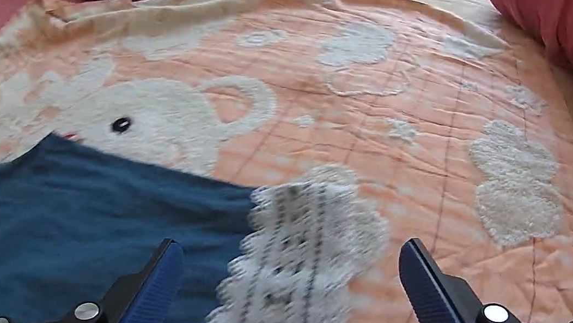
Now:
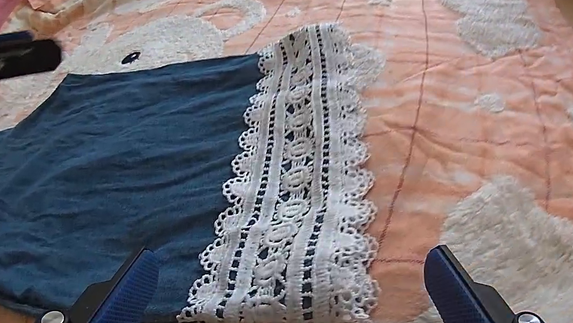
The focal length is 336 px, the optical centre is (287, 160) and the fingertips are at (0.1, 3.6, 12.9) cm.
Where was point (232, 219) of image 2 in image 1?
out of view
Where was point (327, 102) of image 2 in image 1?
[309, 307]
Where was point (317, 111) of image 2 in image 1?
[296, 316]
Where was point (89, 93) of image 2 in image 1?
[69, 166]
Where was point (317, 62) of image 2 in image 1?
[312, 244]
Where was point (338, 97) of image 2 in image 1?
[322, 304]
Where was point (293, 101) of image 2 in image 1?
[275, 291]
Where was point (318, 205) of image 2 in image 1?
out of view
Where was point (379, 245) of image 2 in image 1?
out of view
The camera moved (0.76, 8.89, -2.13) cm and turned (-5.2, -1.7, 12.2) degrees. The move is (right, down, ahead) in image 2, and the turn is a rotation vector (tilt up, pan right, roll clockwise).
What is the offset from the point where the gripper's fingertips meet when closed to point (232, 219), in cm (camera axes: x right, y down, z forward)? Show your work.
Match in image 1: out of view, so can't triangulate
Estimated depth: about 15.3 cm
Right of the camera = (x - centre x) * depth / focal length = (232 - 287) * 15.3 / 336 = -2.5 cm
Down from the camera = (y - centre y) * depth / focal length = (219 - 160) * 15.3 / 336 = 2.7 cm
From the fingertips = (right, down, depth) - fingertips = (-2.5, 2.7, 15.3) - (0.1, 3.6, 12.9) = (-2.6, -0.9, 2.4) cm
Would the fingertips close on that exact spot? no
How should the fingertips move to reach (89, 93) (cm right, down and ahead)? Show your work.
Match in image 1: (69, 166)
Lens distortion: too large to triangulate
Estimated depth: about 28.4 cm
Right of the camera: about -19.5 cm
Down from the camera: about -6.5 cm
From the fingertips = (right, down, depth) - fingertips = (-19.5, -6.5, 28.4) - (0.1, 3.6, 12.9) = (-19.6, -10.1, 15.5) cm
Would the fingertips close on that exact spot? no
